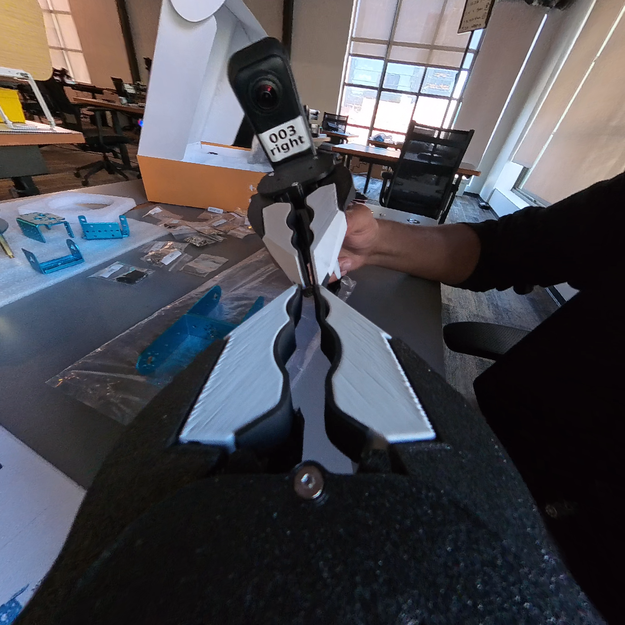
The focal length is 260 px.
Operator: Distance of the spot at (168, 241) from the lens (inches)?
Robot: Approximately 16.3 in
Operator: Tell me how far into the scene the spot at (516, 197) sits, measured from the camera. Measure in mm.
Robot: Approximately 3757 mm
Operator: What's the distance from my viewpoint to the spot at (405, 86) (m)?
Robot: Approximately 4.921 m
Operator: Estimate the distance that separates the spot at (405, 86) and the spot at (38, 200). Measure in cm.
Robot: Approximately 643.1 cm
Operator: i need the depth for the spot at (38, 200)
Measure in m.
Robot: Approximately 0.430 m
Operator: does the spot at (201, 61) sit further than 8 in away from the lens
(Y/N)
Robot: Y
